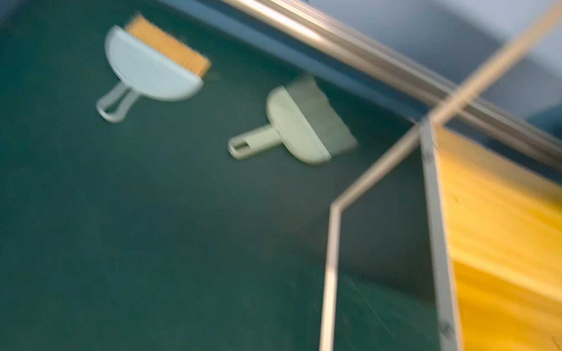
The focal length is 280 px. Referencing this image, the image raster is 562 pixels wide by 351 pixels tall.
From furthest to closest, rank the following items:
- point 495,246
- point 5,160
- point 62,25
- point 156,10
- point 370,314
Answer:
1. point 156,10
2. point 62,25
3. point 370,314
4. point 5,160
5. point 495,246

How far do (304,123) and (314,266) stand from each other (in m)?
0.190

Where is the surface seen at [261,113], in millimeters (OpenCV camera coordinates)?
(-29, -77, 402)

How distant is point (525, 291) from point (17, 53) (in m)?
0.514

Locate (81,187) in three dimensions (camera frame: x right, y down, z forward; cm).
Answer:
(-19.7, 1.1, 26.8)

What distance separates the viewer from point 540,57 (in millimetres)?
453

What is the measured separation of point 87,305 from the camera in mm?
224

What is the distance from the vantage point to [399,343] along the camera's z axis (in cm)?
31.7

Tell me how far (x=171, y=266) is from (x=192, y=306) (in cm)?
4.1

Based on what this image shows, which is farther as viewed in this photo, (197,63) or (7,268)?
(197,63)

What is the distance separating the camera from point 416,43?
1.498ft

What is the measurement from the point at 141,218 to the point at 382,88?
411 mm

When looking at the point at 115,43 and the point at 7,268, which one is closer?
the point at 7,268

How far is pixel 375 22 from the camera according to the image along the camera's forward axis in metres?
0.442

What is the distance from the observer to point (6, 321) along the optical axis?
199 mm

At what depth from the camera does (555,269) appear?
0.741ft

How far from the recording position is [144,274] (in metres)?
0.252

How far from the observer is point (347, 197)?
0.347 m

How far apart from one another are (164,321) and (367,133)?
37.9 cm

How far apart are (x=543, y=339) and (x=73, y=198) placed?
38.5 cm

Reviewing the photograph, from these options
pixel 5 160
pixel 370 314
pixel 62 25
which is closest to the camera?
pixel 5 160

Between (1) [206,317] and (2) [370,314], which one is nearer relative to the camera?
(1) [206,317]

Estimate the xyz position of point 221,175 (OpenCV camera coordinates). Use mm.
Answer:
(-71, 2, 333)
